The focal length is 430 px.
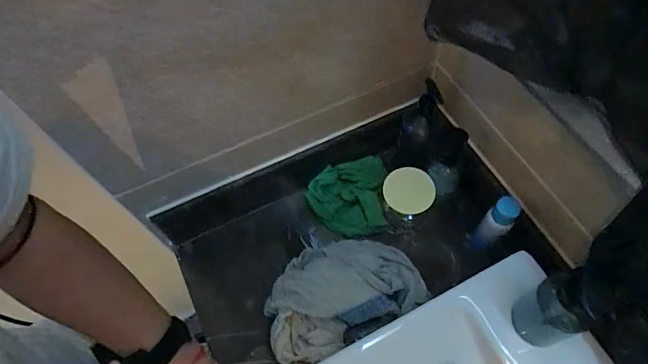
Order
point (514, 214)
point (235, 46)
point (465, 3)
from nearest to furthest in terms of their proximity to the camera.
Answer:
point (465, 3)
point (235, 46)
point (514, 214)

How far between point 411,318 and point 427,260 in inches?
7.92

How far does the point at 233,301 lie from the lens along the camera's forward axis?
70.9 centimetres

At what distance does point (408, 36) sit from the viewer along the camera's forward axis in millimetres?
640

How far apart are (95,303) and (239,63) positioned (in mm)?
306

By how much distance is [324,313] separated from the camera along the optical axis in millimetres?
609

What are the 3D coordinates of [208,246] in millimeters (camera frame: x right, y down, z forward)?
(-201, 115, 760)

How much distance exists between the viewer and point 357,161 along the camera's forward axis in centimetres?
80.5

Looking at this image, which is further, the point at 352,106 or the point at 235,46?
the point at 352,106

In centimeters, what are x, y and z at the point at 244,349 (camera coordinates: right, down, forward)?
(-12.4, 26.3, 66.9)

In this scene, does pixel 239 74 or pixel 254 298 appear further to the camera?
pixel 254 298

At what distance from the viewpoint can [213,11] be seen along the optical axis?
47.0 cm

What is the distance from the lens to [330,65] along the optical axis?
1.991 feet

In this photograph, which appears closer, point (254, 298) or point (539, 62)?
point (539, 62)

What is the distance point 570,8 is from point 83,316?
50.2cm

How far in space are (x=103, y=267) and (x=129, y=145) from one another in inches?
8.24

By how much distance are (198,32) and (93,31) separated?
0.334 feet

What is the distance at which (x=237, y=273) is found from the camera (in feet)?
2.408

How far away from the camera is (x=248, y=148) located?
660 millimetres

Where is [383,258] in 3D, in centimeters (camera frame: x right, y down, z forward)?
(9.4, 12.0, 65.7)

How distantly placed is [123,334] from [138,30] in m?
0.292

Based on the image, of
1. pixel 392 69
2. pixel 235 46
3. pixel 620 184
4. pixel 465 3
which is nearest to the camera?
pixel 465 3

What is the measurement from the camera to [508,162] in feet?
2.116
